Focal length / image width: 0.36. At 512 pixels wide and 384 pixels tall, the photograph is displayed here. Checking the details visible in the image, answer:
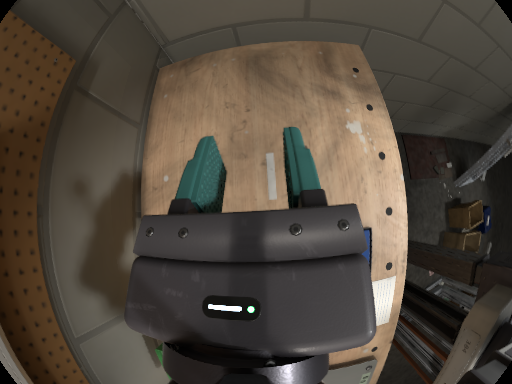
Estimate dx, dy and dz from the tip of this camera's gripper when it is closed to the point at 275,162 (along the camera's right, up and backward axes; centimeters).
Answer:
(4.1, 3.0, -23.0)

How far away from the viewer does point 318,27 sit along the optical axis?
1.304ft

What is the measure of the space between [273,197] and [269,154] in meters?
0.085

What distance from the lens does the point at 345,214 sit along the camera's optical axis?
0.063m

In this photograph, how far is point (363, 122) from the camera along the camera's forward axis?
13.51 inches

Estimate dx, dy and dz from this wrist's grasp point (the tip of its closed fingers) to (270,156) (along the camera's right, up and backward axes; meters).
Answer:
(0.031, 0.041, -0.230)

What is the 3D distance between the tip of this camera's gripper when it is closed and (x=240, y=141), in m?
0.258

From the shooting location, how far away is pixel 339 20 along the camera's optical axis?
353mm

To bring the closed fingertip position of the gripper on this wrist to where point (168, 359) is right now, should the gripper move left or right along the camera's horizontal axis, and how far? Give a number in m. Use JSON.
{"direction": "left", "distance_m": 0.026}

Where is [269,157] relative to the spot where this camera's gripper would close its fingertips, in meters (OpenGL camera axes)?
(0.029, 0.039, -0.230)

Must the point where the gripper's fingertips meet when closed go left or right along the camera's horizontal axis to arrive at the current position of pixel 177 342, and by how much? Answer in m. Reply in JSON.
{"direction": "left", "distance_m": 0.024}

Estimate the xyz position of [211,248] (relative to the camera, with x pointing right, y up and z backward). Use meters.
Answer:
(-0.016, -0.020, -0.063)

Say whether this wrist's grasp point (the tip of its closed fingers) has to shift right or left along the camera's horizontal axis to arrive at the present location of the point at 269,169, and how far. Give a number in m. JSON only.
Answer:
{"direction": "right", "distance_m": 0.029}

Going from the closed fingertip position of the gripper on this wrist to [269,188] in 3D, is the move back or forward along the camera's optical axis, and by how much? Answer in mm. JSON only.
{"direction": "forward", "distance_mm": 223}

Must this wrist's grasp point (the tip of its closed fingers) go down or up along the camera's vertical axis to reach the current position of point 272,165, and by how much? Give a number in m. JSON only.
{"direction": "up", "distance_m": 0.023}

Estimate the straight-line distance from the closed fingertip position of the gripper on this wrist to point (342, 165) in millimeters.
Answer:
277

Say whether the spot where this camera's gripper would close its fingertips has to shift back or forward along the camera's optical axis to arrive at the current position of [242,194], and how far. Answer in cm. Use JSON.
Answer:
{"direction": "forward", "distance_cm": 23.2}

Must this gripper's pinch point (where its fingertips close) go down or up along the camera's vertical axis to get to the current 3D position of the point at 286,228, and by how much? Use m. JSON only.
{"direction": "down", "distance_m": 0.041}
